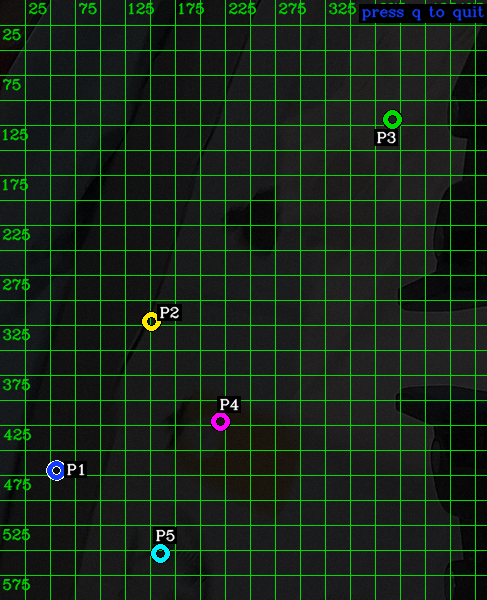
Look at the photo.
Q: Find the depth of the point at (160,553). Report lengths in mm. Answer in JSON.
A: {"value_mm": 404}
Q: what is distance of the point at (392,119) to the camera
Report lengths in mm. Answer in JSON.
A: {"value_mm": 380}
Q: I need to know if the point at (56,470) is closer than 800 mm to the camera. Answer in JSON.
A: {"value": true}
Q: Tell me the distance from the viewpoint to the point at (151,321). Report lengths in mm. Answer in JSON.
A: {"value_mm": 495}
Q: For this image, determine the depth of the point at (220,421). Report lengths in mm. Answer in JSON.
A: {"value_mm": 404}
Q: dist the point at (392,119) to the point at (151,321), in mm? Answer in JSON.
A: {"value_mm": 255}
